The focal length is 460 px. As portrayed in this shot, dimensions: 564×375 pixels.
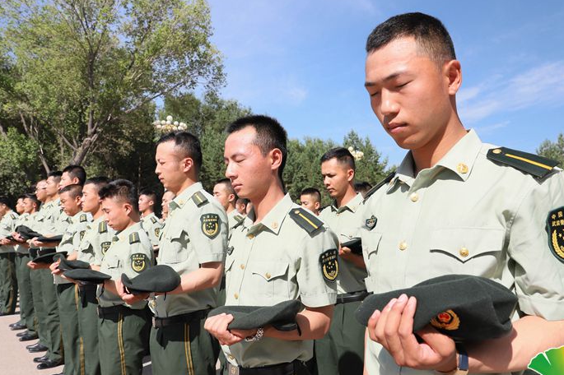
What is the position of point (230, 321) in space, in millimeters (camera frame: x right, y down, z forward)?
(-222, 593, 2058)

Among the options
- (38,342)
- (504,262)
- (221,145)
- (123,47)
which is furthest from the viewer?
(221,145)

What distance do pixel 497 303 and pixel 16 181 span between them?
34.0 m

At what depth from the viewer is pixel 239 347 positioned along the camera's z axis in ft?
7.81

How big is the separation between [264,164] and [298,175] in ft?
88.9

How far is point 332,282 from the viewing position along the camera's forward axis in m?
2.39

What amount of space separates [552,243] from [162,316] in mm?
2907

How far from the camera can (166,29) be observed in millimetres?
24760

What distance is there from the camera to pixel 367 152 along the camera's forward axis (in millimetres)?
35154

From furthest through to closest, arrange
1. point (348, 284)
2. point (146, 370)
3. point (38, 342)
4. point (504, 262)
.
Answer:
point (38, 342), point (146, 370), point (348, 284), point (504, 262)

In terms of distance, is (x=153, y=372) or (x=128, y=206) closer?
(x=153, y=372)

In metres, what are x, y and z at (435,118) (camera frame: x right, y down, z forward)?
(0.47, -0.21, 1.39)

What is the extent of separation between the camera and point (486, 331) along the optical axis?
1.07 meters

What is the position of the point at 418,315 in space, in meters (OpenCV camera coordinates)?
(0.32, 0.30, 1.05)

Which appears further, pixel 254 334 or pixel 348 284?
pixel 348 284

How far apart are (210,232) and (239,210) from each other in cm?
523

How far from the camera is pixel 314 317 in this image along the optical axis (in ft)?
7.54

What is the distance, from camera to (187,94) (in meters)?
28.4

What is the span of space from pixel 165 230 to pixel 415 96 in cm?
286

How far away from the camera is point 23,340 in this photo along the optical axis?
8.13m

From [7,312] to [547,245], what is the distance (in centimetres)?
1137

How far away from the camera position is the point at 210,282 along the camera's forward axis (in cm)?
330

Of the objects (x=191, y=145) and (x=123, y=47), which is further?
(x=123, y=47)
